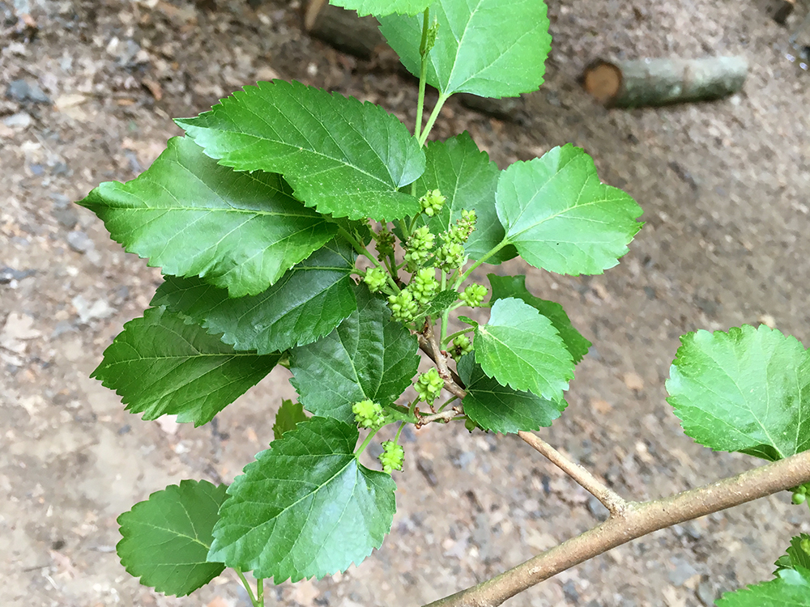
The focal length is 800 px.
How much does the green leaf located at x=210, y=219 measure along its longest side (metres)? Reply in plain English.
Answer: I'd put the green leaf located at x=210, y=219 at 0.086 m.
Estimate depth: the green leaf located at x=210, y=219. (Unit: metres) Reply in plain English.
Answer: 0.284 m or so.
Straight-line distance, the thin green stem located at x=422, y=74 to the green leaf located at x=210, y=219 (metres)? Reply in plain English.
Answer: Roughly 0.104 m.
